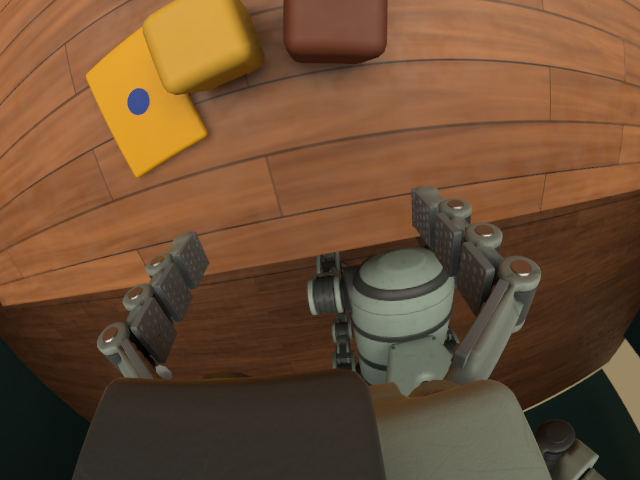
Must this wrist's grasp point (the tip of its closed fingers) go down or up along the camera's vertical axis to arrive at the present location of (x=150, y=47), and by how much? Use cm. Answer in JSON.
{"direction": "up", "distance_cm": 16.3}

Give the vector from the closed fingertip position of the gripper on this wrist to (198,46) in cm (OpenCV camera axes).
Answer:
(-9.3, -15.4, 3.6)

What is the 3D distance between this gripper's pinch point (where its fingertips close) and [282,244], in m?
0.272

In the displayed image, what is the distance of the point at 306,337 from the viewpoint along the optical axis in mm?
1621

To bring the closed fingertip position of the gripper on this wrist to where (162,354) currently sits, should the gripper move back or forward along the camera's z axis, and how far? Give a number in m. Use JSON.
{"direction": "back", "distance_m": 0.053}

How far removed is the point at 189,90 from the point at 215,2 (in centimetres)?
8.5

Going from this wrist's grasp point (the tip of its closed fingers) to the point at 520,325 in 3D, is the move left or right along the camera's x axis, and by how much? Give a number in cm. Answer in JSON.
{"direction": "right", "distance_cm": 7.8}

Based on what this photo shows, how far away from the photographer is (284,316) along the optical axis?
1521 mm

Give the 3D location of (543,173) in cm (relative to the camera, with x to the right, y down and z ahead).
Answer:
(37.6, -11.2, 36.9)

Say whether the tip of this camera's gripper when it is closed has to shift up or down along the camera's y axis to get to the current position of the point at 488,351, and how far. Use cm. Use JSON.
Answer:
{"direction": "down", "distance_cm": 3.5}

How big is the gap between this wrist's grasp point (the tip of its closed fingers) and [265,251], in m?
0.283

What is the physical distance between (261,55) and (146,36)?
12.1cm

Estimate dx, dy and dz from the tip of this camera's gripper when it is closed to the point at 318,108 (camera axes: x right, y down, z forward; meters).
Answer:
(0.007, -0.152, 0.171)

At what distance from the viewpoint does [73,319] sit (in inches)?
60.66

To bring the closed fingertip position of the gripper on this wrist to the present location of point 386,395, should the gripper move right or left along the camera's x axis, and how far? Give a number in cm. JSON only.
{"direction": "right", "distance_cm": 2.0}

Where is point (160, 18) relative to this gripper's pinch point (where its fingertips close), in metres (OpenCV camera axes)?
(-0.128, -0.183, 0.017)

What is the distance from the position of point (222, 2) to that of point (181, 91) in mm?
88

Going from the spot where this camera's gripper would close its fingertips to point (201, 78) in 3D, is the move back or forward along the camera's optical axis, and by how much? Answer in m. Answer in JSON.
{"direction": "forward", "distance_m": 0.056}

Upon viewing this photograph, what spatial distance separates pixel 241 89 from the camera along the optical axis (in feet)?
0.992

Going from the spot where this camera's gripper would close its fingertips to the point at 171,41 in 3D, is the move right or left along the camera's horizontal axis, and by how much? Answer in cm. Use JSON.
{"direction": "left", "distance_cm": 11.8}
